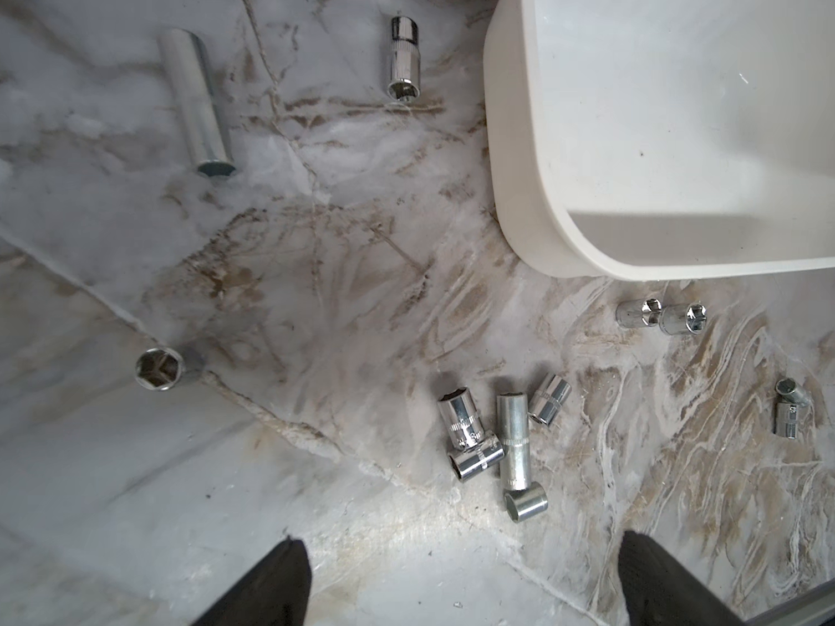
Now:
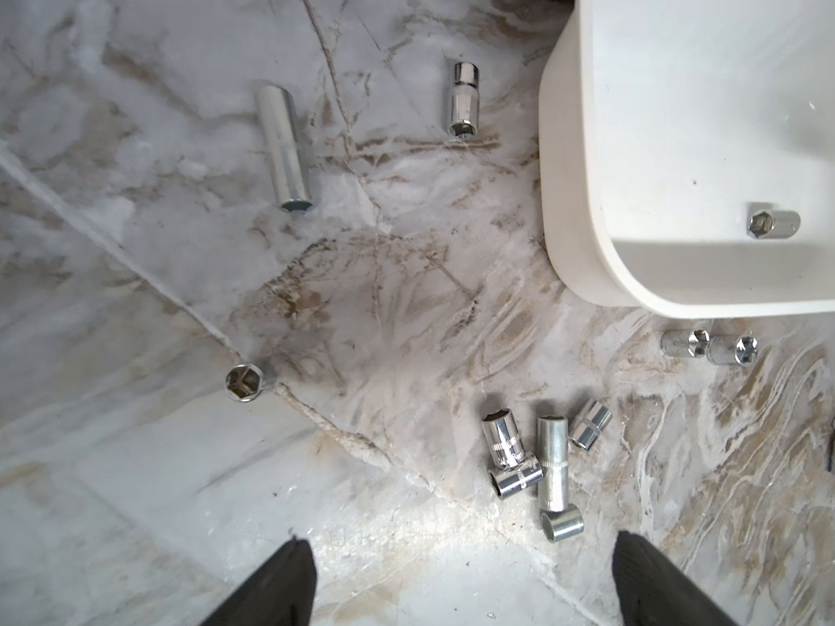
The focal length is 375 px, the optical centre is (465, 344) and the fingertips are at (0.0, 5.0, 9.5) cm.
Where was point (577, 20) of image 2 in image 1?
out of view
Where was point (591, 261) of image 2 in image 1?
[546, 229]
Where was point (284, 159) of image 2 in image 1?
[197, 114]
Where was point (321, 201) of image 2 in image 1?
[246, 166]
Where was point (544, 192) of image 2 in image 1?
[493, 161]
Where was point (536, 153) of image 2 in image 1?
[483, 120]
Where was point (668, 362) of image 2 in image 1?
[623, 333]
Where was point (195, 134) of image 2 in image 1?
[87, 85]
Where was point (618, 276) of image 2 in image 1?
[574, 243]
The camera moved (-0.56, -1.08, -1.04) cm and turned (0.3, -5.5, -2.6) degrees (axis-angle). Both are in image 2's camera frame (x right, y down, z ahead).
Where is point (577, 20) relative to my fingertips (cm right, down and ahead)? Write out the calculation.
In image 1: out of view, so can't triangulate
Depth ≈ 15.0 cm
Right of the camera ≈ 4.5 cm
Down from the camera ≈ -12.2 cm
From the fingertips = (right, down, depth) - fingertips = (4.5, -12.2, 15.0) - (0.0, 5.0, 9.5) = (4.5, -17.2, 5.5) cm
Between the fingers? no
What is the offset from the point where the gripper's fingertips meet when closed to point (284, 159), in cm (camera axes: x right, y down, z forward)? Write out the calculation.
In image 1: (197, 114)
Lens distortion: small
Without the rotation = (197, 114) rotated by (-0.3, 5.5, 2.6) degrees = (258, 120)
Disparity in y = 120 - 159 = -39 px
Pixels from centre = 120 - 344 = -224 px
Depth = (focal length · move down - pixels from centre · move ahead) / disparity = (375 · (-1.08) - (-224) · (-1.04)) / (-39) = (-405 - 232.96) / (-39) = -637.96 / (-39) = 16.4 cm
Right of the camera ≈ -7.9 cm
Down from the camera ≈ -7.6 cm
From the fingertips = (right, down, depth) - fingertips = (-7.9, -7.6, 16.4) - (0.0, 5.0, 9.5) = (-7.9, -12.6, 6.9) cm
Between the fingers? no
